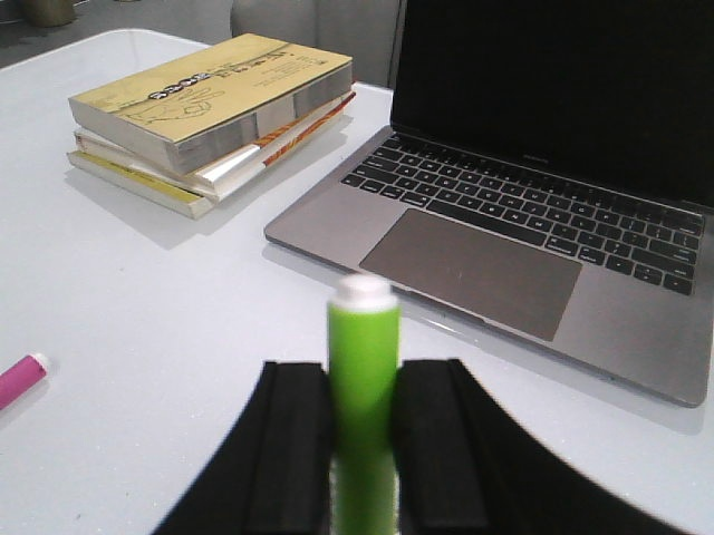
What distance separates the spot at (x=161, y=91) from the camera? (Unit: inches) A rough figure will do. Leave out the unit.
19

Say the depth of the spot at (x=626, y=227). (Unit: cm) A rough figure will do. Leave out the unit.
43

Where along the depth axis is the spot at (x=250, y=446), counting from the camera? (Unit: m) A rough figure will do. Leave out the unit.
0.09

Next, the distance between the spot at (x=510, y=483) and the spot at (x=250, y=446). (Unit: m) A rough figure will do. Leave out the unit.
0.04

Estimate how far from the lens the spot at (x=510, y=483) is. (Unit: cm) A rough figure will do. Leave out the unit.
7

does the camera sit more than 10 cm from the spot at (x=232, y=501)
Nope.

